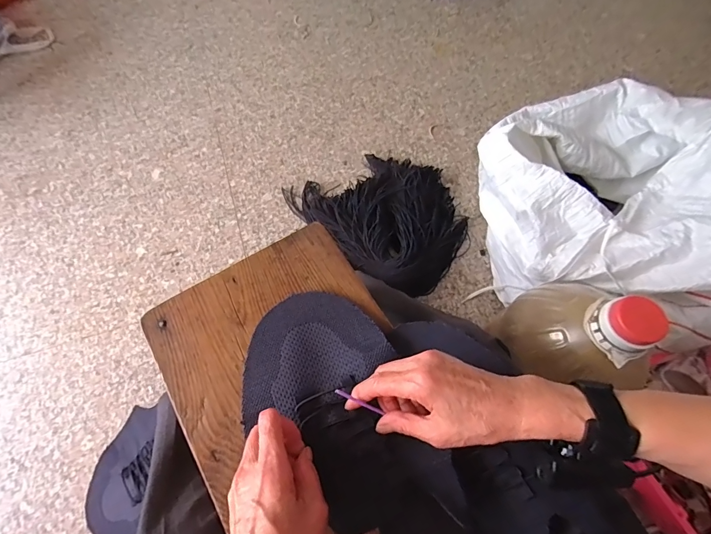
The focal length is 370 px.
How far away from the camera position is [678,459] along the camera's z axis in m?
0.268

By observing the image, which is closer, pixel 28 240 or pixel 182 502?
pixel 182 502

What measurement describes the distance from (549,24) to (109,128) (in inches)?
55.56

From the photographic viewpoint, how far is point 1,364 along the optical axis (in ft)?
2.611

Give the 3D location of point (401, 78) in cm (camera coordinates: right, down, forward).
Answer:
(14.3, -58.3, 113.7)

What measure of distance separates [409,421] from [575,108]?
0.865m

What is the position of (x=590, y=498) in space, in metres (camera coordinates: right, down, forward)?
(0.207, 0.204, 0.324)

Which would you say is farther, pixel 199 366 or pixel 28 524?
pixel 28 524

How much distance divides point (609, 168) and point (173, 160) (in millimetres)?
1110

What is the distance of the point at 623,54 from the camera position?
118.2 cm

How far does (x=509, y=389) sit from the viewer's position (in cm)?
30.9

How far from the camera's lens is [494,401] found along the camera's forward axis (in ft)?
0.986

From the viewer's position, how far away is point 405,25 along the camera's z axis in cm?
122.0

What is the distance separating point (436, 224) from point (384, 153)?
275 millimetres

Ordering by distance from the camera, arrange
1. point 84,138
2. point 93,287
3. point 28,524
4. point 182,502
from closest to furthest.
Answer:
point 182,502
point 28,524
point 93,287
point 84,138

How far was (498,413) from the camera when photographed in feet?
0.970

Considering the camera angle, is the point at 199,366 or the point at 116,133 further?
the point at 116,133

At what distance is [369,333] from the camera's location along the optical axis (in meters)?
0.388

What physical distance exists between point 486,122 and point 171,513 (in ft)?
3.694

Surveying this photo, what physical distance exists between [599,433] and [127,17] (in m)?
1.671

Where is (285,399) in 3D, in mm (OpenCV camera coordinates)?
(-68, 129, 360)

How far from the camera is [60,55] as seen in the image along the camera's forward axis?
1.174 metres

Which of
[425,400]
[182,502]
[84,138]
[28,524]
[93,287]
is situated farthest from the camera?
[84,138]
